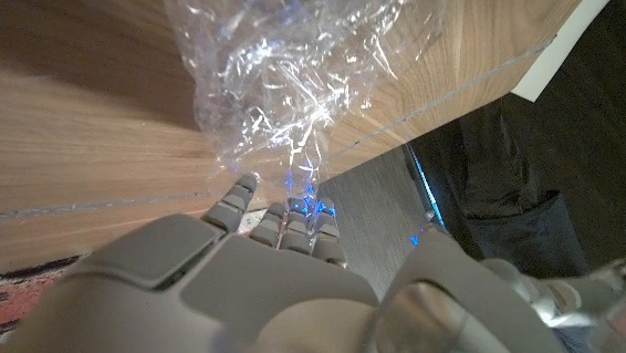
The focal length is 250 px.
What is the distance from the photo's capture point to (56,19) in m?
0.084

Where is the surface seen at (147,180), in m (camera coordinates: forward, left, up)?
(0.215, 0.141, -0.004)

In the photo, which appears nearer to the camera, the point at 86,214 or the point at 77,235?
the point at 86,214

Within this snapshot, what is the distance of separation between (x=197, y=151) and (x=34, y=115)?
0.092 metres

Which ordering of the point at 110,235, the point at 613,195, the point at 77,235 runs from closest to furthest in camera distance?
the point at 77,235, the point at 110,235, the point at 613,195

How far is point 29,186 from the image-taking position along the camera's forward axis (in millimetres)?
157

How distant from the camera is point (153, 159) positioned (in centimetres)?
18.6

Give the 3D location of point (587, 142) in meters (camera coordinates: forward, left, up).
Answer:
(1.162, -1.336, 0.152)

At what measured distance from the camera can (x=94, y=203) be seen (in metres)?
0.213

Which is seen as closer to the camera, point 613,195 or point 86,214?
point 86,214

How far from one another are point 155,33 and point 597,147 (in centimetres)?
177.4

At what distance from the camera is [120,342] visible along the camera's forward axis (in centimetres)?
4.5

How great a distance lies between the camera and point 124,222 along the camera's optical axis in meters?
0.294

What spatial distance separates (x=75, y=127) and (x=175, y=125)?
45mm

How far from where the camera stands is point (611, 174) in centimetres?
113.3

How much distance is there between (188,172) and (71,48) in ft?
0.480

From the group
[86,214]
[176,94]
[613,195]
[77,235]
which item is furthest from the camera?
[613,195]

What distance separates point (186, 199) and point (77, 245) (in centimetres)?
13.6

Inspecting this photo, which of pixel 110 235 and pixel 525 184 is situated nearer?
pixel 110 235

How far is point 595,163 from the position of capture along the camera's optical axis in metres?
1.158

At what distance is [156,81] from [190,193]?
0.613ft

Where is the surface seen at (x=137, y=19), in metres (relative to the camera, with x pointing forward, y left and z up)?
(0.092, 0.062, 0.051)

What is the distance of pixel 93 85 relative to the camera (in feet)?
0.361
